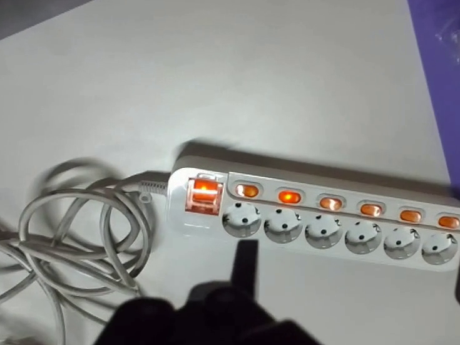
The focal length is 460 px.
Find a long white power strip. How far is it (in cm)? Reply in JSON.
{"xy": [345, 220], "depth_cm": 46.2}
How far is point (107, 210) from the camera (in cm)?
47.4
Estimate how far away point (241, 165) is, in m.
0.451
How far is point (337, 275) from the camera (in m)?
0.535
